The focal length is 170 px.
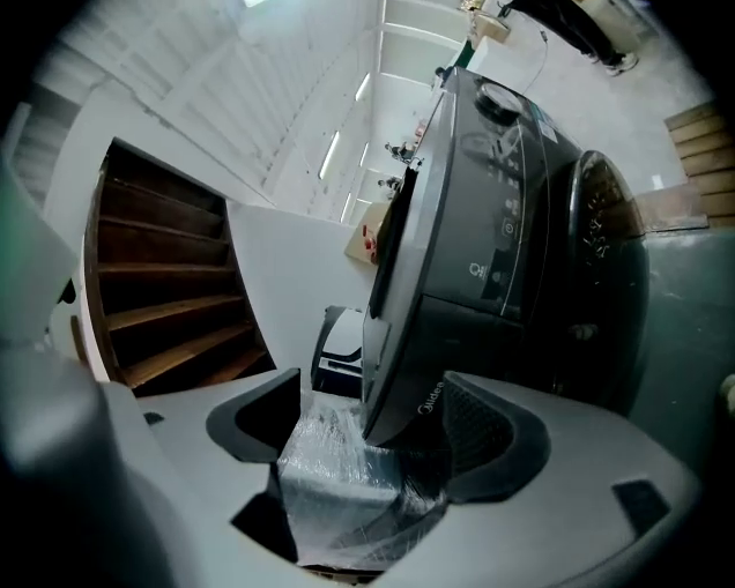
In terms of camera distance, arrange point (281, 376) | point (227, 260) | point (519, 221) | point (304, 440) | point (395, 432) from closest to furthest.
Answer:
1. point (281, 376)
2. point (519, 221)
3. point (395, 432)
4. point (304, 440)
5. point (227, 260)

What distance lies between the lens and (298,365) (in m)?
1.57

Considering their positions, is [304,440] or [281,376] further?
[304,440]

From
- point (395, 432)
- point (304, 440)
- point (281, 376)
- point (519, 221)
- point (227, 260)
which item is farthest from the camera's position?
point (227, 260)

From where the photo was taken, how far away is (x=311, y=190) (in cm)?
329.0

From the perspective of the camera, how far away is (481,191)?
0.14 metres

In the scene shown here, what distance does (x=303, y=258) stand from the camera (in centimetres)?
153.2

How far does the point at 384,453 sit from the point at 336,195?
5.52 meters

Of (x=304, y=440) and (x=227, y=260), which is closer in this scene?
(x=304, y=440)

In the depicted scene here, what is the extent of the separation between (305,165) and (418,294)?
143.10 inches

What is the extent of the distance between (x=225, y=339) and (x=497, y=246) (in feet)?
5.16

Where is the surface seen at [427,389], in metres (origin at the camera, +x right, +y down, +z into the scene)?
(0.059, 0.096, 0.159)

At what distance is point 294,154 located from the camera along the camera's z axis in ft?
7.08

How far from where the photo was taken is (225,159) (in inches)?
43.19

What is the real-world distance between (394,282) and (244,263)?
171.7cm

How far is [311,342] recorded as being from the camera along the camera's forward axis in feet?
5.14

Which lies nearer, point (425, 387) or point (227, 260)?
point (425, 387)

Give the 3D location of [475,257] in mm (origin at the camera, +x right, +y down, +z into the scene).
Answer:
(99, -34, 144)

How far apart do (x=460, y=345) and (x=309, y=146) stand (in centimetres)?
372.7

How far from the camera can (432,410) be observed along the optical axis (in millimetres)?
163

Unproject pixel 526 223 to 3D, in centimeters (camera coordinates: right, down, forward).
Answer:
(16.3, -7.2, 13.6)

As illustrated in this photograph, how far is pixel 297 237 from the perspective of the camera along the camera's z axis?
4.995 ft

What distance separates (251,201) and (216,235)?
1.852ft
